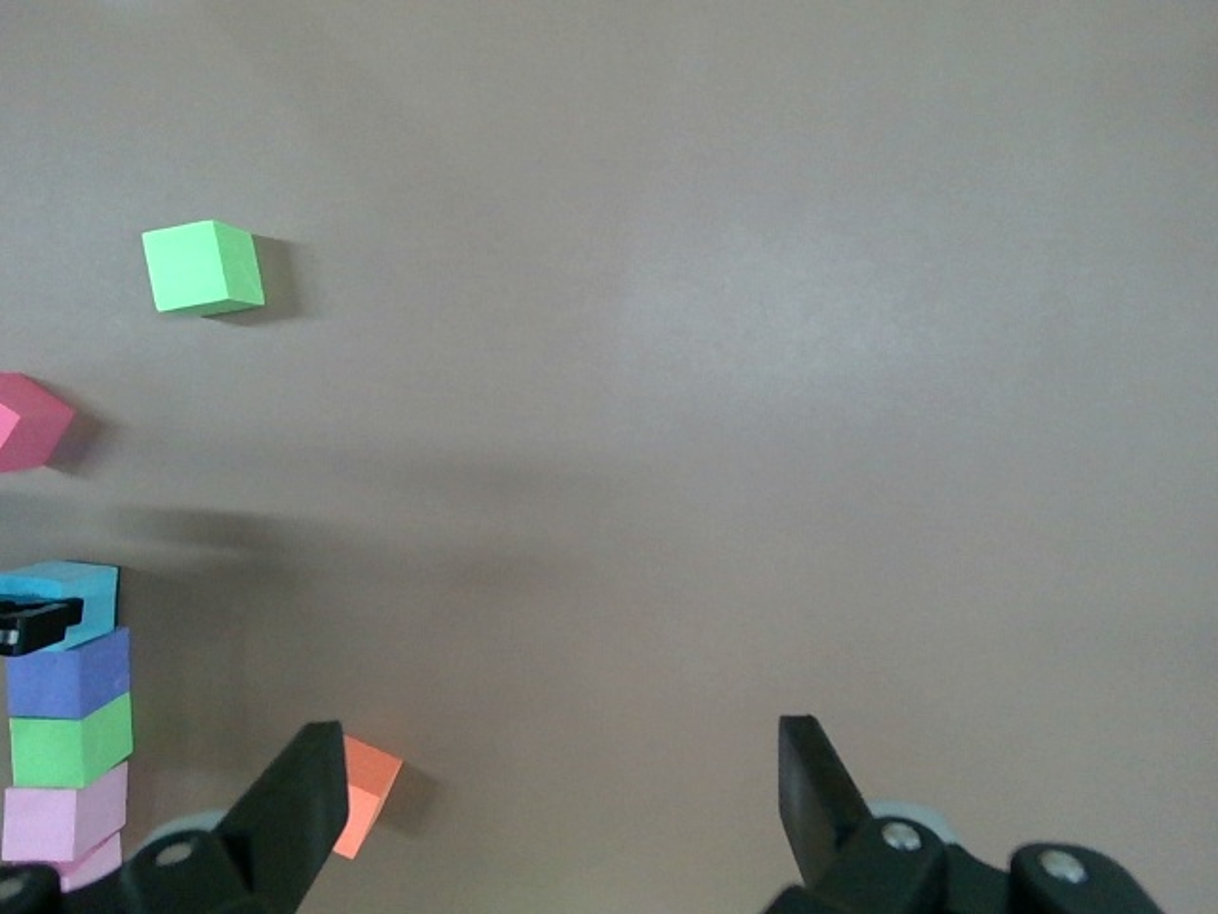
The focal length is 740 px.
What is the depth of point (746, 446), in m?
0.618
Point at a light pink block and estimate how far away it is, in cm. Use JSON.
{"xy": [63, 814], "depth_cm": 60.9}
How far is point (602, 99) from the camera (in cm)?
59.1
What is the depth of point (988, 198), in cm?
58.5
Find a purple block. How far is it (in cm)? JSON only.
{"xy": [71, 673], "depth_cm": 59.6}
